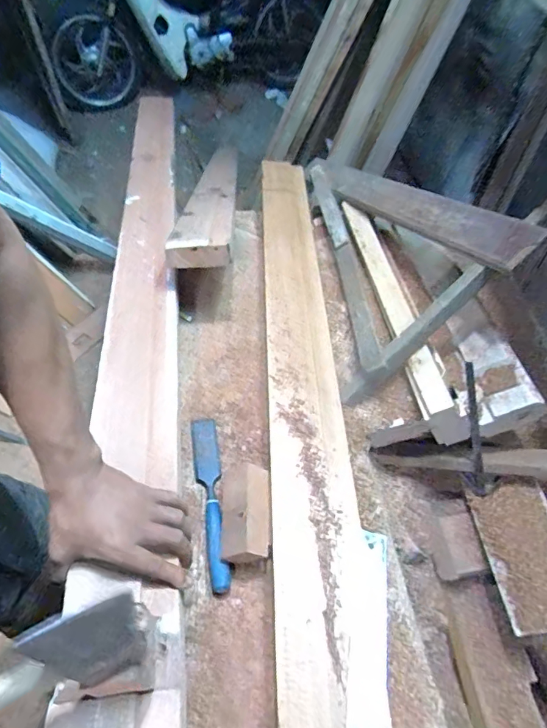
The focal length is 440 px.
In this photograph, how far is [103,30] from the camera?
2188mm

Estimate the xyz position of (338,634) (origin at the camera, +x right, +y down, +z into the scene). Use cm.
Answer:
(6.8, 28.5, 47.9)

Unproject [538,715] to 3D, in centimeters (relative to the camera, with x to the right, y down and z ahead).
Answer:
(35.5, 47.2, 62.3)

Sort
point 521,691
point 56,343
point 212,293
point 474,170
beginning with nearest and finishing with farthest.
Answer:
point 56,343
point 521,691
point 212,293
point 474,170

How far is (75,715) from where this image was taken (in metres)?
0.387

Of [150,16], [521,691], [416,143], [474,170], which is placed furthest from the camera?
[150,16]

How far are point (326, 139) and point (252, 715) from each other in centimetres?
221.7

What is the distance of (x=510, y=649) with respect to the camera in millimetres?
662

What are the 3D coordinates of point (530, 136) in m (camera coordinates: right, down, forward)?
(0.787, -0.703, 1.328)

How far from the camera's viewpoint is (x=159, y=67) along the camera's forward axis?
223.8cm

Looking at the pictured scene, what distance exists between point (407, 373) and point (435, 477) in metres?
0.203

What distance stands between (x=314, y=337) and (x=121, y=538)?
1.464ft

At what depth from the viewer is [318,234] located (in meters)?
0.993

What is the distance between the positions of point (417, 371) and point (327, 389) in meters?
0.142

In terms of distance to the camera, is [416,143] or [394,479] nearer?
[394,479]

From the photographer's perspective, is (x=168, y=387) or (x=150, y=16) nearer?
(x=168, y=387)

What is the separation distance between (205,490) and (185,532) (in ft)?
0.465

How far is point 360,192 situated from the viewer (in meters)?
0.954

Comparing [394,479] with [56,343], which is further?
[394,479]

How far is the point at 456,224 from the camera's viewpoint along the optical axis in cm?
72.6

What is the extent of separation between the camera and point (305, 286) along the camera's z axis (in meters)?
0.867

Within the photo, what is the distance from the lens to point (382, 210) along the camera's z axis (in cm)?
88.5

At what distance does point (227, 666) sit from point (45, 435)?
327 millimetres
